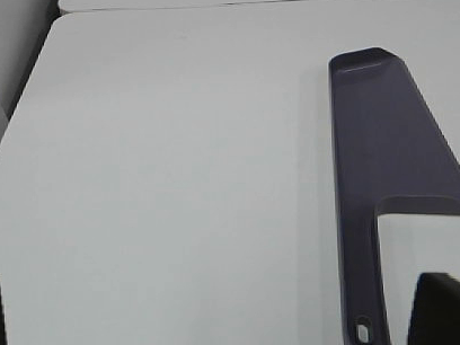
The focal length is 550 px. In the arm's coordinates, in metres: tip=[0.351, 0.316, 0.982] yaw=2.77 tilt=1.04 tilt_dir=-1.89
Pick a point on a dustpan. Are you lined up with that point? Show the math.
Dustpan: at (390, 147)
Where the gripper would land if it went straight down: below the image
Error right in the image ~ 0.150 m
Error up in the image ~ 0.283 m
Image right, in the arm's axes = (cos(yaw), sin(yaw)) = (cos(2.77), sin(2.77)) = (-0.932, 0.363)
Image up, in the arm's axes = (-sin(yaw), cos(yaw)) = (-0.363, -0.932)
Move = error right * image right + error up * image up = 0.150 * (-0.932, 0.363) + 0.283 * (-0.363, -0.932) = (-0.243, -0.209) m
Goal = tip + move = (0.351, 0.316) + (-0.243, -0.209) = (0.108, 0.107) m
Length of the move = sqrt((-0.243)**2 + (-0.209)**2) = 0.321 m
Lined up (within 0.02 m)? 0.321 >= 0.02, so no
